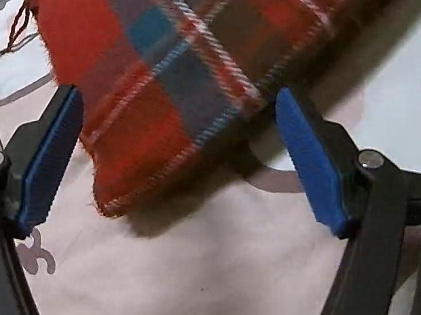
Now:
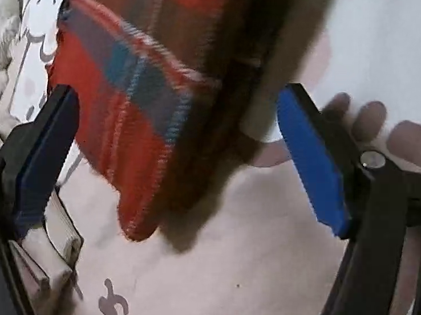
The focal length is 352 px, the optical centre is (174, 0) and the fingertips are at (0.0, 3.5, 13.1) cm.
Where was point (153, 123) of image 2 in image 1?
[181, 115]
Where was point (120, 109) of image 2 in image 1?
[137, 80]
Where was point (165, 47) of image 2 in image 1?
[222, 45]
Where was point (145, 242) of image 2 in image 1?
[112, 219]
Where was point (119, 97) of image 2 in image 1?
[141, 68]
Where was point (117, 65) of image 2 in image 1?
[147, 31]
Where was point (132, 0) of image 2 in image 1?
out of view
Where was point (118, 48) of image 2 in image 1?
[156, 14]
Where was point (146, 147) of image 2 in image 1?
[163, 136]
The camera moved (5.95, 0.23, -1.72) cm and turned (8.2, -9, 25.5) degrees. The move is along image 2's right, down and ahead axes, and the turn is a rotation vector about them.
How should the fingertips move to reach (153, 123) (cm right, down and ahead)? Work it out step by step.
Same point in image 1: (181, 115)
Lens distortion: small
Corrected for the turn = (181, 115) rotated by (-8.2, 9, -25.5) degrees = (303, 148)
Shift in x = 303 − 153 = 150 px
Pixels from centre = 303 − 174 = 129 px
Depth = (focal length × move right − pixels from centre × move ahead) ÷ shift = (352 × 5.95 − 129 × (-1.72)) ÷ 150 = (2094.4 − (-221.88)) ÷ 150 = 2316.28 ÷ 150 = 15.4 cm
Right of the camera ≈ -0.9 cm
Down from the camera ≈ 5.6 cm
From the fingertips = (right, down, depth) − fingertips = (-0.9, 5.6, 15.4) − (0.0, 3.5, 13.1) = (-0.9, 2.1, 2.3) cm
If I closed now, would that point be between the fingertips? no
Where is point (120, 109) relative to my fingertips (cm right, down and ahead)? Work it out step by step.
Same point in image 1: (137, 80)
Lens distortion: small
Corrected for the turn = (137, 80) rotated by (-8.2, 9, -25.5) degrees = (242, 130)
Shift in x = 242 − 120 = 122 px
Pixels from centre = 242 − 174 = 68 px
Depth = (focal length × move right − pixels from centre × move ahead) ÷ shift = (352 × 5.95 − 68 × (-1.72)) ÷ 122 = (2094.4 − (-116.96)) ÷ 122 = 2211.36 ÷ 122 = 18.1 cm
Right of the camera ≈ -2.9 cm
Down from the camera ≈ 5.9 cm
From the fingertips = (right, down, depth) − fingertips = (-2.9, 5.9, 18.1) − (0.0, 3.5, 13.1) = (-2.9, 2.4, 5.0) cm
If I closed now, would that point be between the fingertips? no
